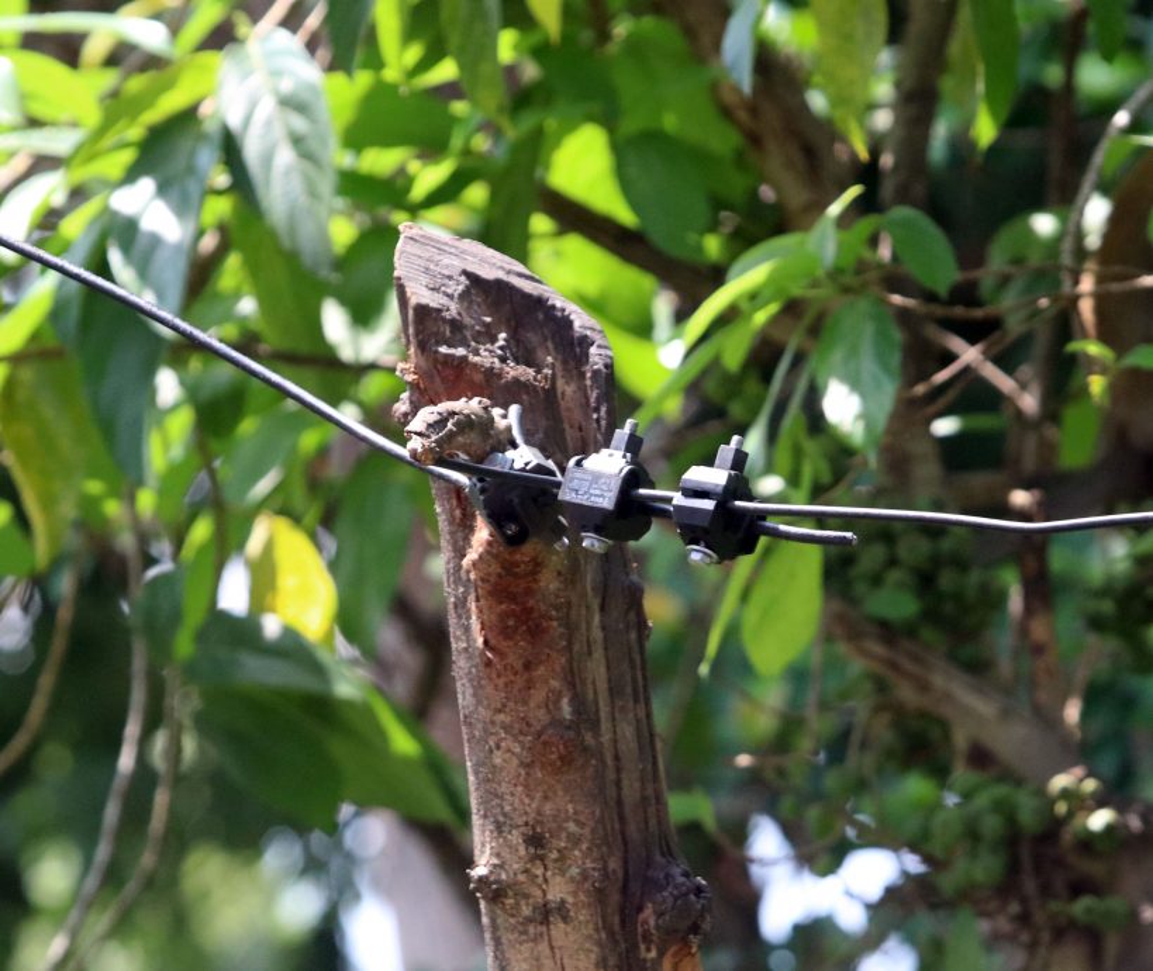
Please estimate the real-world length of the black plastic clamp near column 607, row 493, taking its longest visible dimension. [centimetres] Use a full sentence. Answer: The span of the black plastic clamp near column 607, row 493 along its longest direction is 5 centimetres.
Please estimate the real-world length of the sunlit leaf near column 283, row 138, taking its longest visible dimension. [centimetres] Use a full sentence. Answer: The span of the sunlit leaf near column 283, row 138 along its longest direction is 12 centimetres.
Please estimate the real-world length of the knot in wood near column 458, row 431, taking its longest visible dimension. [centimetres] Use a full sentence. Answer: The span of the knot in wood near column 458, row 431 along its longest direction is 4 centimetres.
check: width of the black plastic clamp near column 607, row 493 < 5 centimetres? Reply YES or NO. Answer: YES
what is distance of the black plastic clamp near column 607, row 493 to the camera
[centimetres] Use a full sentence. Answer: Measured from the camera, the black plastic clamp near column 607, row 493 is 103 centimetres away.
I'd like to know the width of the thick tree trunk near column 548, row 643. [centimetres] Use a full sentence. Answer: The breadth of the thick tree trunk near column 548, row 643 is about 7 centimetres.
